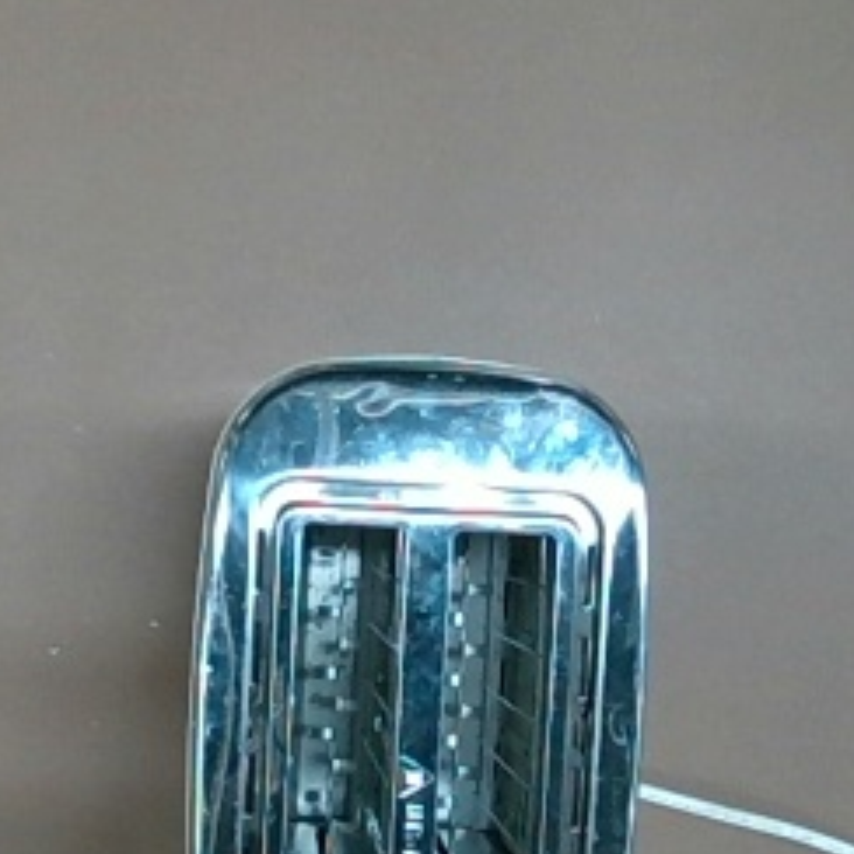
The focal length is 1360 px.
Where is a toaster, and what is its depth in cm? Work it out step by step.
Pixel: (425, 715)
Edge pixels: (193, 710), (637, 730)
Apparent span = √((637 - 193)² + (730 - 710)²) = 444 px
Real span ≈ 15.4 cm
Distance from the camera = focal length × real span / apparent span = 1360 × 15.4 / 444 = 47.2 cm
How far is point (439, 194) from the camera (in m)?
0.639
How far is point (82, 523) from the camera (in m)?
0.638
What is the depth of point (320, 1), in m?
0.635
